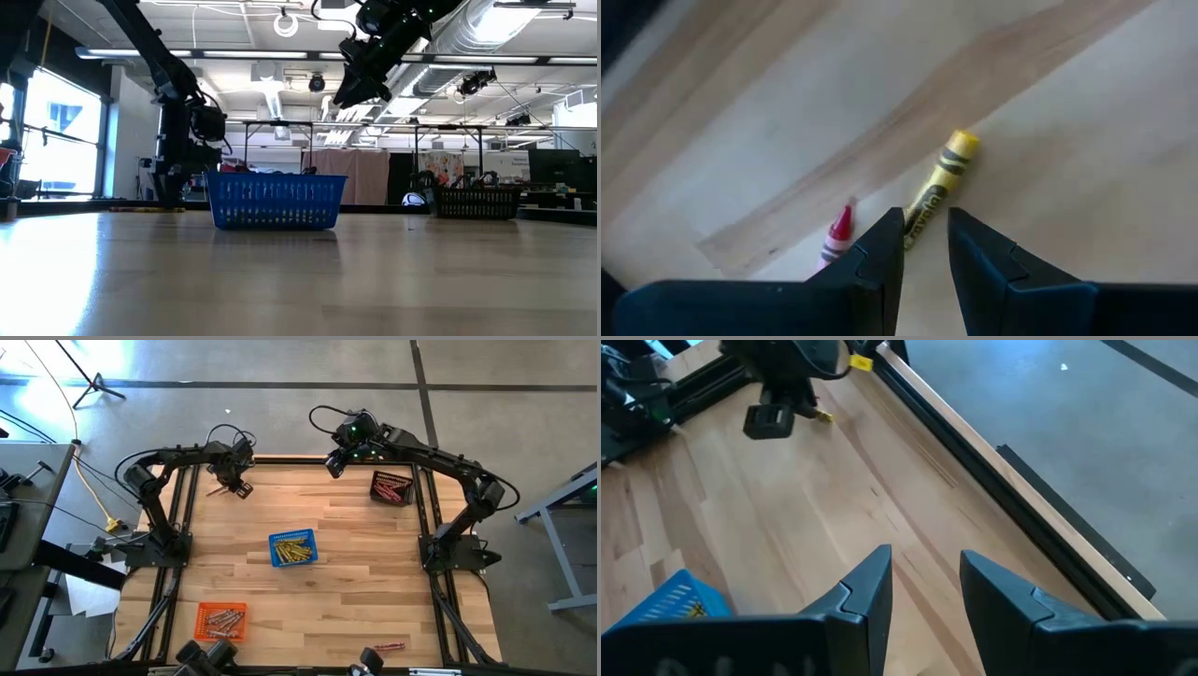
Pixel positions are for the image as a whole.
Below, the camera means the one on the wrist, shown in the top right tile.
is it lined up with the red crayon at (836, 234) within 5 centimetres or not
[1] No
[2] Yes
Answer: 2
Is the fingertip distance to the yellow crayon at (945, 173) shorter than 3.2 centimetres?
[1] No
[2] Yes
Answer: 2
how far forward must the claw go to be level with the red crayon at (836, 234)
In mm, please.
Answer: 6 millimetres
